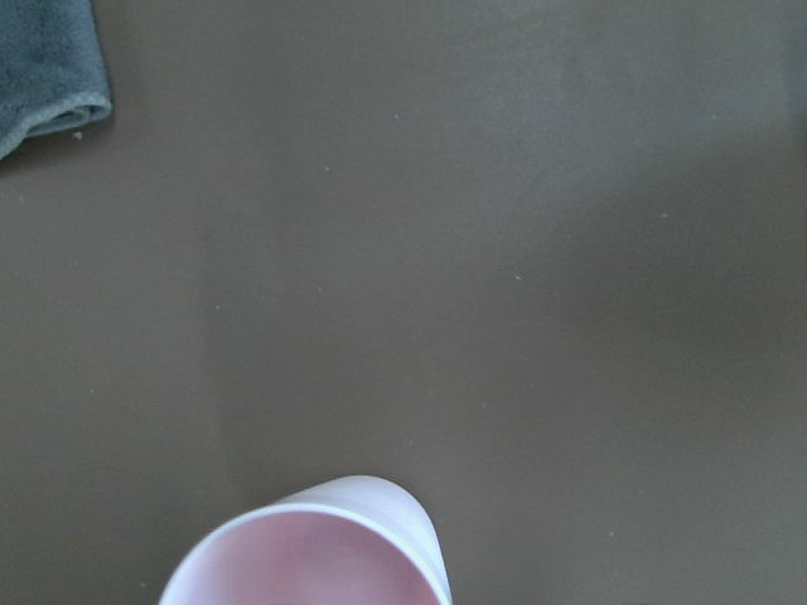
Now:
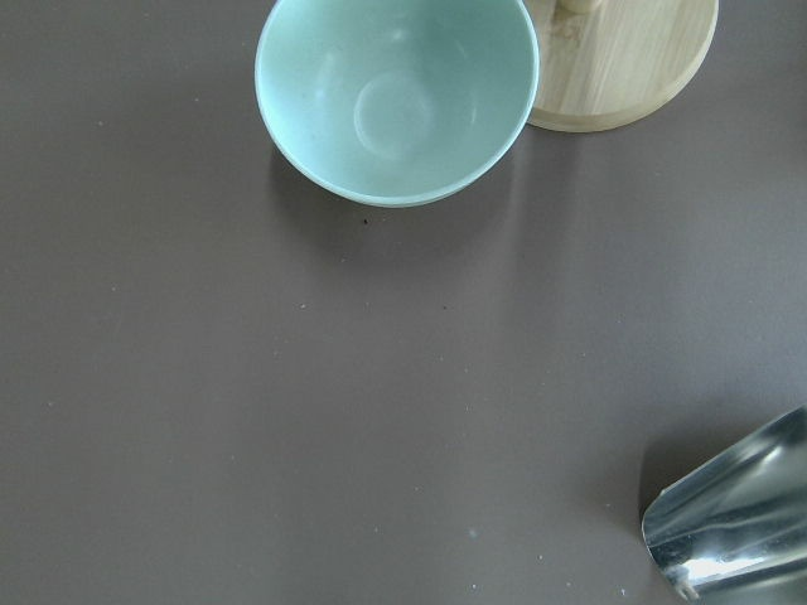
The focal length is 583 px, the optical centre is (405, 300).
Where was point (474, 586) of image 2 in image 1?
out of view
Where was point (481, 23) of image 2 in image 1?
out of view
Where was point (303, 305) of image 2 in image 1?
out of view
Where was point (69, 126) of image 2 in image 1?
[473, 290]
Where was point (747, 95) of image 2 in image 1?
out of view
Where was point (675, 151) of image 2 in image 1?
out of view
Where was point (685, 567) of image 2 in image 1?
out of view
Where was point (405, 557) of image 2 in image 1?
out of view
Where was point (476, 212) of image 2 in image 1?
out of view
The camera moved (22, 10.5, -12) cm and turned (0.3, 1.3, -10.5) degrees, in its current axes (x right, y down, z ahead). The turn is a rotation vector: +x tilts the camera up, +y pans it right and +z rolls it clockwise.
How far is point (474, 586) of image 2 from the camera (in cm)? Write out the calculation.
Same point in image 1: out of view, so can't triangulate
Estimated depth ≈ 30.0 cm
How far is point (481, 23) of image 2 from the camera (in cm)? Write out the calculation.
Same point in image 1: out of view, so can't triangulate
Estimated depth ≈ 30.1 cm
